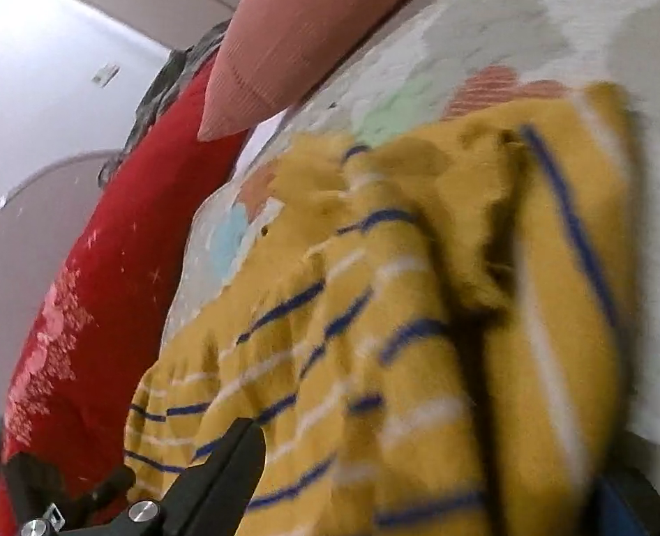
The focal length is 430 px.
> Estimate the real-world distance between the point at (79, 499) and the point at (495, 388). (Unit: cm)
Looks like 30.8 centimeters.
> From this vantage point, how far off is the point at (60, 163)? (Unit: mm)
1449 millimeters.
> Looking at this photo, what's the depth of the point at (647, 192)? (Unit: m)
Somewhere near 0.099 meters.
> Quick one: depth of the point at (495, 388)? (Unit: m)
0.097 meters from the camera.
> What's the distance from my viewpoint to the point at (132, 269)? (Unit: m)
About 0.582 meters from the camera.
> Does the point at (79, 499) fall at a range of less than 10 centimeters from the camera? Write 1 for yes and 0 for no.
0
